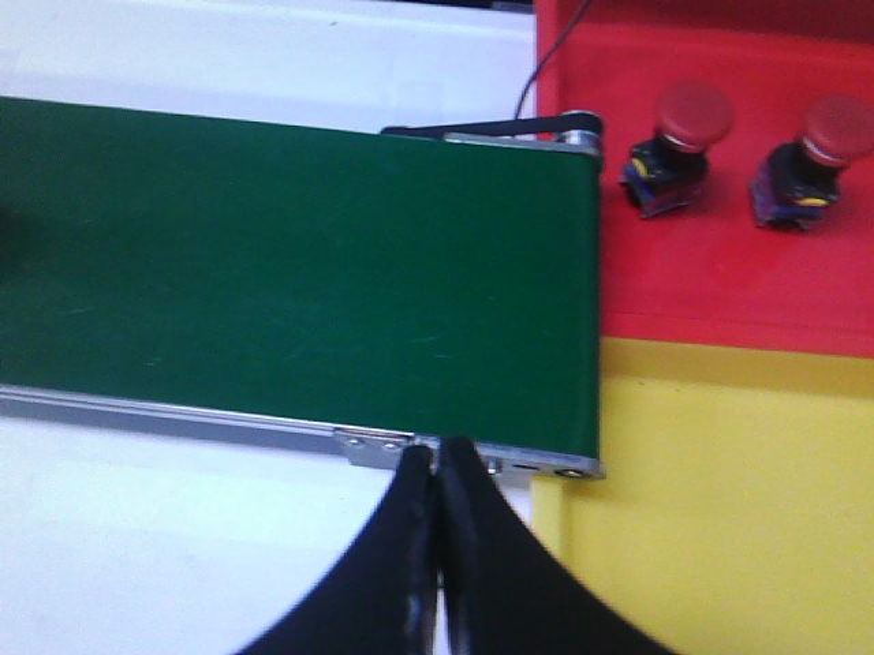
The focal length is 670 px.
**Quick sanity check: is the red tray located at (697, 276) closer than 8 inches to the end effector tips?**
no

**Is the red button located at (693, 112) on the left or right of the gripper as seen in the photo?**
Right, no doubt.

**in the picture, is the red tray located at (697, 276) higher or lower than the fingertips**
The red tray located at (697, 276) is higher in the picture.

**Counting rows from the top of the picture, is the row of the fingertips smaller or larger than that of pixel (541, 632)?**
The row number is smaller for the fingertips.

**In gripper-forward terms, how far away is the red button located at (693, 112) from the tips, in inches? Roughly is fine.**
10 inches more.

